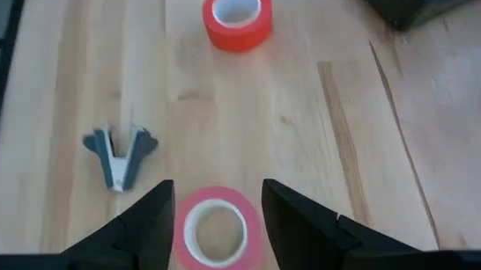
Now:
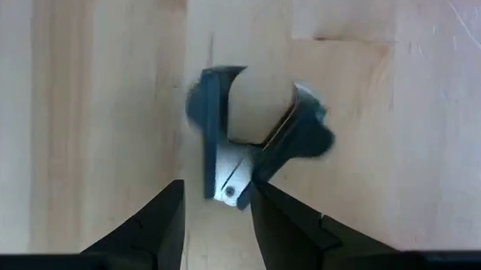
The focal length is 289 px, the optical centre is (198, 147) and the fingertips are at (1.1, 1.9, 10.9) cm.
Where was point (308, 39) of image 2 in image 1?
[176, 100]
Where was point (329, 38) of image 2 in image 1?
[185, 98]
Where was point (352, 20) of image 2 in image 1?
[196, 88]
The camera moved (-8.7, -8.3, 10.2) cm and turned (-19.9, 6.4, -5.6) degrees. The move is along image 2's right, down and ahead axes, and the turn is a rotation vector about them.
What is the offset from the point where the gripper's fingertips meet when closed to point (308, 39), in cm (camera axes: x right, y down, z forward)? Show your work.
In image 1: (176, 100)
Lens distortion: small
Without the rotation = (176, 100) rotated by (19.9, -6.4, 5.6) degrees = (149, -20)
Shift in x = 149 - 308 = -159 px
Pixels from centre = 149 - 198 = -49 px
Depth = (focal length × move right - pixels from centre × move ahead) / shift = (289 × (-8.7) - (-49) × 10.2) / (-159) = (-2514.3 - (-499.8)) / (-159) = -2014.5 / (-159) = 12.7 cm
Right of the camera = (x - centre x) × depth / focal length = (308 - 198) × 12.7 / 289 = 4.8 cm
Down from the camera = (y - centre y) × depth / focal length = (39 - 147) × 12.7 / 289 = -4.7 cm
Offset = (right, down, depth) - fingertips = (4.8, -4.7, 12.7) - (1.1, 1.9, 10.9) = (3.7, -6.6, 1.8) cm
Is that point where the fingertips would close? no
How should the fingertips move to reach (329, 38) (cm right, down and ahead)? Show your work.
In image 1: (185, 98)
Lens distortion: small
Without the rotation = (185, 98) rotated by (19.9, -6.4, 5.6) degrees = (159, -21)
Shift in x = 159 - 329 = -170 px
Pixels from centre = 159 - 198 = -39 px
Depth = (focal length × move right - pixels from centre × move ahead) / shift = (289 × (-8.7) - (-39) × 10.2) / (-170) = (-2514.3 - (-397.8)) / (-170) = -2116.5 / (-170) = 12.4 cm
Right of the camera = (x - centre x) × depth / focal length = (329 - 198) × 12.4 / 289 = 5.6 cm
Down from the camera = (y - centre y) × depth / focal length = (38 - 147) × 12.4 / 289 = -4.7 cm
Offset = (right, down, depth) - fingertips = (5.6, -4.7, 12.4) - (1.1, 1.9, 10.9) = (4.5, -6.6, 1.5) cm
Is that point where the fingertips would close? no
